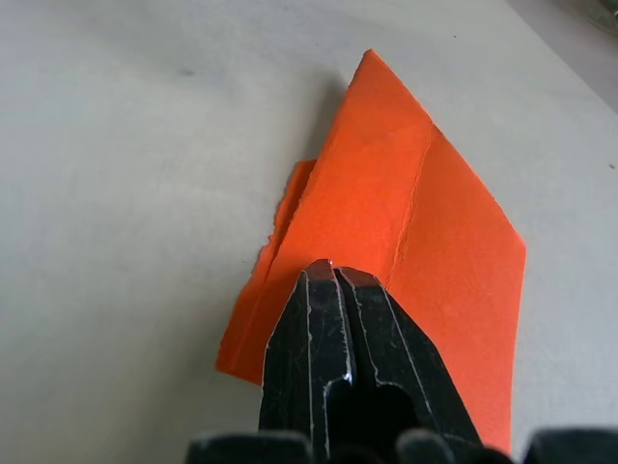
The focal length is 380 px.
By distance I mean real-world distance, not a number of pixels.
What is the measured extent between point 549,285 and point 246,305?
12.0 cm

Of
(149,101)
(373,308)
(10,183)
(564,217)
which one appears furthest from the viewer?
(564,217)

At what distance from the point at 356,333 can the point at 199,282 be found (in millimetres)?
48

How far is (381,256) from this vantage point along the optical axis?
118 millimetres

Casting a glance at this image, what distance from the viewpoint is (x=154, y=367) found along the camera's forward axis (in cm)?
8.5

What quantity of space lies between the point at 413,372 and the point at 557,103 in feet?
0.829

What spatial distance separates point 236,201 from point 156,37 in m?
0.079

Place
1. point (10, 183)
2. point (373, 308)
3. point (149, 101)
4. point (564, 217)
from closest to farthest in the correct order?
point (373, 308) < point (10, 183) < point (149, 101) < point (564, 217)

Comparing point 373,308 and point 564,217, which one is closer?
point 373,308

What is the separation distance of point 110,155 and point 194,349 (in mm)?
63

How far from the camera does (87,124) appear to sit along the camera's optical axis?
0.368ft

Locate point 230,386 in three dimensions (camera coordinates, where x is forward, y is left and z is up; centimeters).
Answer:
(8.7, 1.8, -3.6)

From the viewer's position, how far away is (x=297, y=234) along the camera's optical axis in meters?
0.111

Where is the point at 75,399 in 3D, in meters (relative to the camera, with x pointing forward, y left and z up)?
(0.077, 0.048, -0.035)

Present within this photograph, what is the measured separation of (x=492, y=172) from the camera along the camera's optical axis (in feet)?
0.563

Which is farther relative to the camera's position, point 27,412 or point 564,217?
point 564,217

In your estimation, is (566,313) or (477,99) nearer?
(566,313)

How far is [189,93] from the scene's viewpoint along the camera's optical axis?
13.3 centimetres

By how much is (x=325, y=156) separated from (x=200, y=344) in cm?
7.2

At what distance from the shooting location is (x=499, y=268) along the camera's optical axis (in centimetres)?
13.5

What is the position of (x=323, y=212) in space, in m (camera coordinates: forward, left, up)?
(0.118, -0.005, 0.006)

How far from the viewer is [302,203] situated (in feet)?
0.384

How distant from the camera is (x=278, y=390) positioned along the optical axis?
0.060 meters
